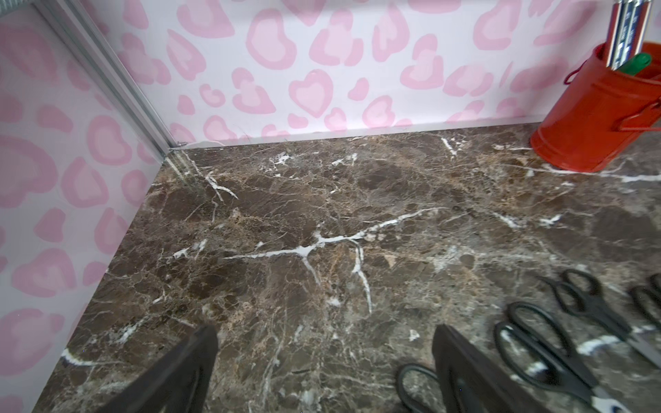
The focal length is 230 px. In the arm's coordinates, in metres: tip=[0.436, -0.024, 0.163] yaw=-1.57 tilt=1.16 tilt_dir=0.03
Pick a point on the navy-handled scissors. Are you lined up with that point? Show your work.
Navy-handled scissors: pixel (568, 376)
Spot straight below the gripper: (333, 376)
Error right in the image ≈ 0.200 m
Error up in the image ≈ -0.002 m
Image right, in the arm's axes = (cos(yaw), sin(yaw)) = (cos(-1.57), sin(-1.57)) = (0.001, -1.000)
Image up, in the arm's axes = (-sin(yaw), cos(yaw)) = (1.000, 0.001)
Move = error right * image right + error up * image up = 0.200 * (0.001, -1.000) + (-0.002) * (1.000, 0.001) = (-0.002, -0.200) m
New position = tip + move = (0.436, -0.024) + (-0.002, -0.200) = (0.434, -0.224) m
Distance to move = sqrt((-0.002)^2 + (-0.200)^2) = 0.200 m
Lined up (within 0.02 m)? 0.200 >= 0.02, so no
